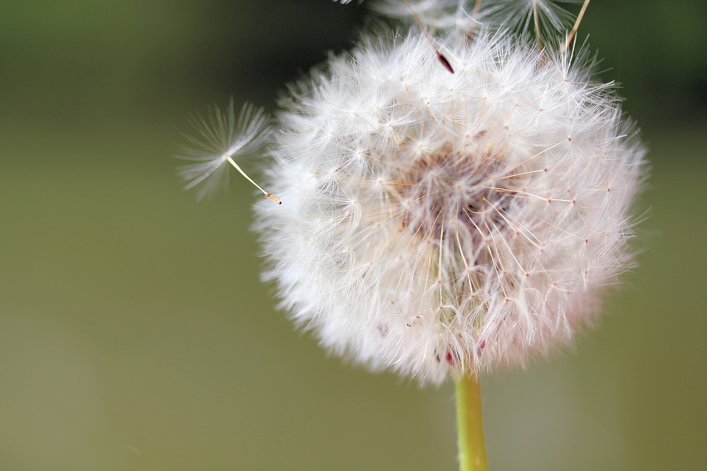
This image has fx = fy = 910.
> will need to grip the white fluffy seed head at (449, 205), how wide is it
The real width of the white fluffy seed head at (449, 205) is roughly 3.7 cm.
> Camera distance of the white fluffy seed head at (449, 205)?
The range from the camera to the white fluffy seed head at (449, 205) is 8.5 cm.
> camera to the thin seed stalk at (587, 0) distance pls
The z-distance from the camera to the thin seed stalk at (587, 0) is 8.4 cm.
